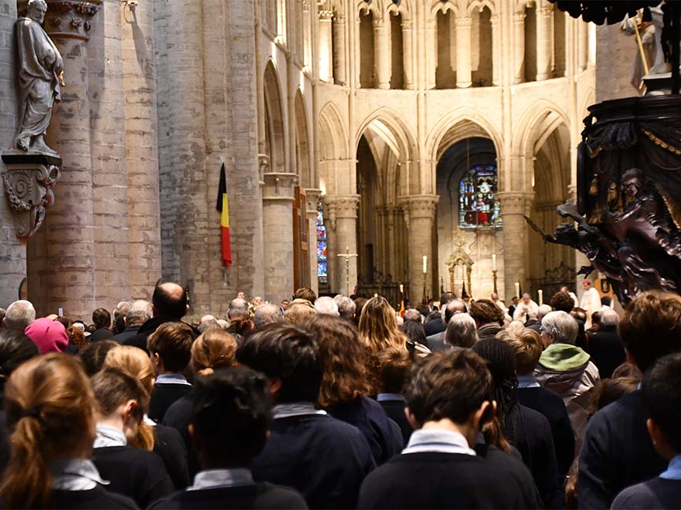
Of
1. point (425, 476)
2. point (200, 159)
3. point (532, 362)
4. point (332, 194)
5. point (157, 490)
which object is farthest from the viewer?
point (332, 194)

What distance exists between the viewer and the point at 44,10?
12821mm

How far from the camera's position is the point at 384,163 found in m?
48.1

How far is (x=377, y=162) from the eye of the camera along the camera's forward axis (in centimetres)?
4796

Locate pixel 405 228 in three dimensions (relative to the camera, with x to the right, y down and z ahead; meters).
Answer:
(2.68, -1.10, 47.73)

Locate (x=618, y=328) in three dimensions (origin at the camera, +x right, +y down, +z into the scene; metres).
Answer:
(1.17, 0.31, 4.92)

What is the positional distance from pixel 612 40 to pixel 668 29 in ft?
42.7

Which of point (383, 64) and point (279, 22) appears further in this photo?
point (383, 64)

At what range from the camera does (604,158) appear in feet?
39.6

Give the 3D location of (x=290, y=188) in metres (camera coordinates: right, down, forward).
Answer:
(-1.40, -1.87, 32.67)

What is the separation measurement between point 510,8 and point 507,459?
41056 mm

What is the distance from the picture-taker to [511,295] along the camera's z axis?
4438cm

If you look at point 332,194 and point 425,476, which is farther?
point 332,194

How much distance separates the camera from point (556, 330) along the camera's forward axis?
27.2ft

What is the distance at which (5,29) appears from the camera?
1281cm

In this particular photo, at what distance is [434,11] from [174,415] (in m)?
40.1

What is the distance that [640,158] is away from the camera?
11881 mm

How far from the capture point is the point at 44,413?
10.5 feet

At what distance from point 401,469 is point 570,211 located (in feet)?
31.1

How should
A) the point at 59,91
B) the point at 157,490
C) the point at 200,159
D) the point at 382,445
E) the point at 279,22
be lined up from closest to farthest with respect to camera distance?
1. the point at 157,490
2. the point at 382,445
3. the point at 59,91
4. the point at 200,159
5. the point at 279,22

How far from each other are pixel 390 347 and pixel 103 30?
37.8 feet

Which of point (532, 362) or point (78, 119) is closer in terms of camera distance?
point (532, 362)

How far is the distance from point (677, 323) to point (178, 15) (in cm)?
2048
